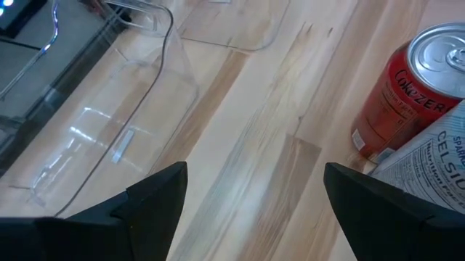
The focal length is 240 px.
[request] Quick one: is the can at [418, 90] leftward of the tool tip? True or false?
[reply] False
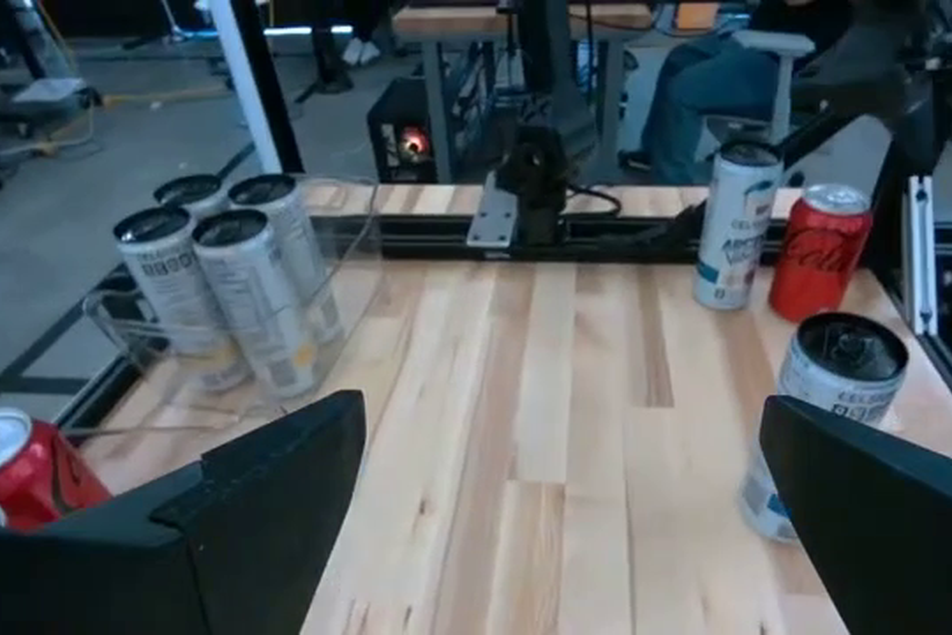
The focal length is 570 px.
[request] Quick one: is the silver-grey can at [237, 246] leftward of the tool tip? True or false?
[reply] True
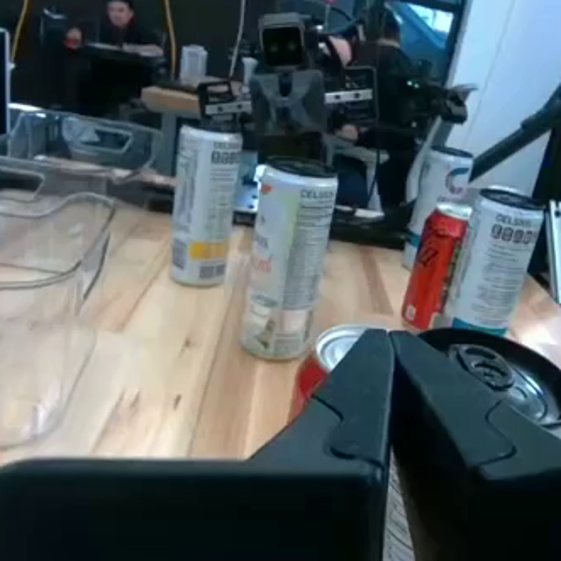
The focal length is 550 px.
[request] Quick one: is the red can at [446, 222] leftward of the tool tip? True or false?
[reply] False
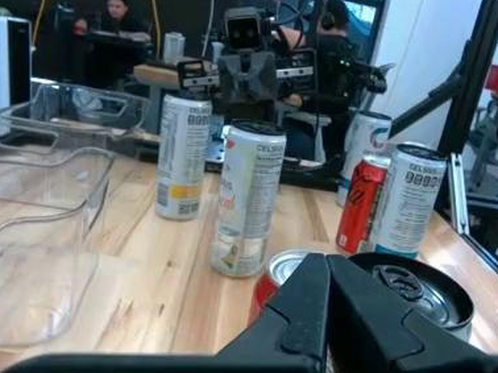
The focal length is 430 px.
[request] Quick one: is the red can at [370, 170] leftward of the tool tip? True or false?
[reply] False
